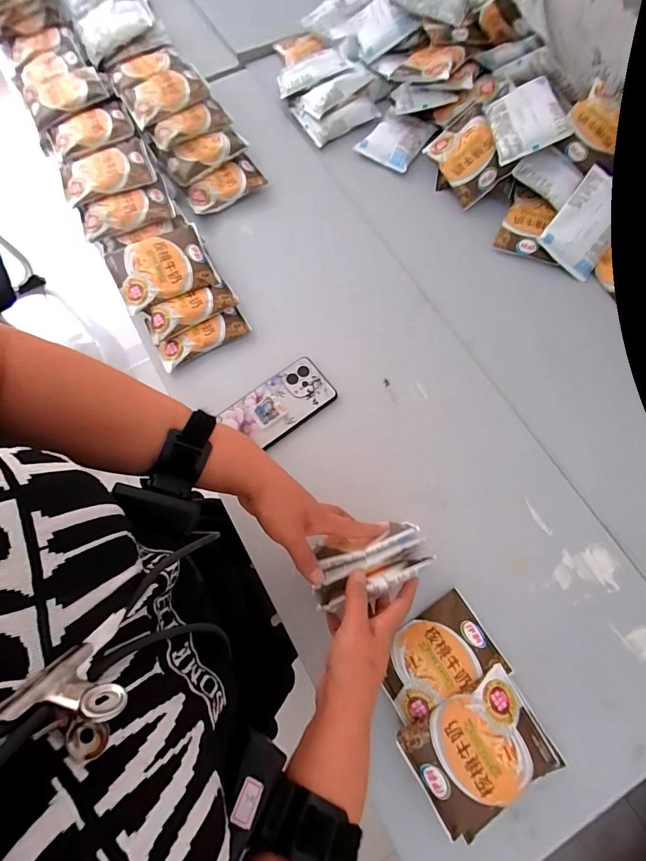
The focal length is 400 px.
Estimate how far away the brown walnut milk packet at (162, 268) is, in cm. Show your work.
Edges: (115, 282), (206, 251)
Physical size ≈ 13.2 cm
Size in the image = √((206 − 115)² + (282 − 251)²) = 96 px
Distance = focal length × physical size / size in the image = 400 × 13.2 / 96 = 55.0 cm
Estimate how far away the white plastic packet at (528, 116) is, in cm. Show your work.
Edges: (493, 138), (562, 107)
Physical size ≈ 11.2 cm
Size in the image = √((562 − 493)² + (138 − 107)²) = 76 px
Distance = focal length × physical size / size in the image = 400 × 11.2 / 76 = 58.9 cm
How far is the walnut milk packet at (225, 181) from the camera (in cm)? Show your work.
Edges: (190, 207), (257, 168)
Physical size ≈ 12.4 cm
Size in the image = √((257 − 190)² + (207 − 168)²) = 78 px
Distance = focal length × physical size / size in the image = 400 × 12.4 / 78 = 63.6 cm
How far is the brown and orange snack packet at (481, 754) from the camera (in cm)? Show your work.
Edges: (426, 793), (536, 719)
Physical size ≈ 13.2 cm
Size in the image = √((536 − 426)² + (793 − 719)²) = 133 px
Distance = focal length × physical size / size in the image = 400 × 13.2 / 133 = 39.7 cm
